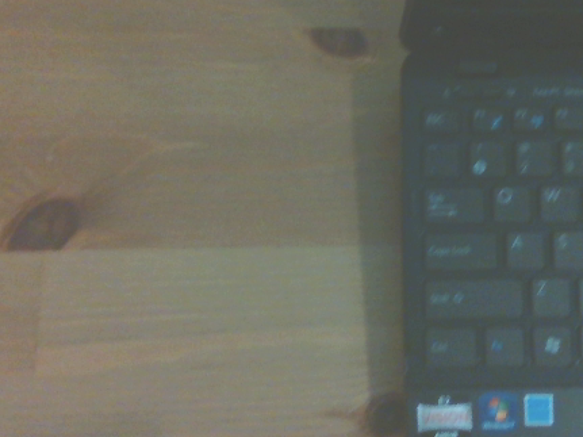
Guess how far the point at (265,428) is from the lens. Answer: Around 316 mm
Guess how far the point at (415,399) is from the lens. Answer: Around 299 mm
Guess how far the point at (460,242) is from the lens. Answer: Around 307 mm
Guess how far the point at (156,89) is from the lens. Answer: Around 342 mm
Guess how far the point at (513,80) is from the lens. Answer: Around 318 mm
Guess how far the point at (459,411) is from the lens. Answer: Around 297 mm
